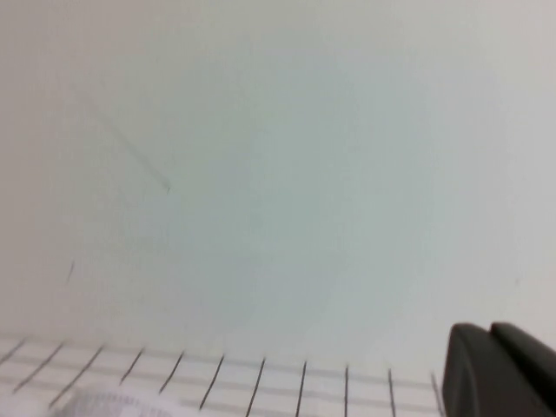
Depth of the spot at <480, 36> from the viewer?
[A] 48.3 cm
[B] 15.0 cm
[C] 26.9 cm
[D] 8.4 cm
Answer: [A]
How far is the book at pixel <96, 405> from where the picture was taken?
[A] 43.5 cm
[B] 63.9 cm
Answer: [A]
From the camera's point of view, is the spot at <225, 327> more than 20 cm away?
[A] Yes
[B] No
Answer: [A]
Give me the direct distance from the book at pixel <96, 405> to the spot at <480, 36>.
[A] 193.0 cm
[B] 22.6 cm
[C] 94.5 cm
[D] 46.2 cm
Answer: [D]
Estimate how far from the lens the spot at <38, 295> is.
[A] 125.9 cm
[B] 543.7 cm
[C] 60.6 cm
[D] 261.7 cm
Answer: [C]
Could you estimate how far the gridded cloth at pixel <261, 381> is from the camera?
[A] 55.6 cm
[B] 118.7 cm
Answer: [A]
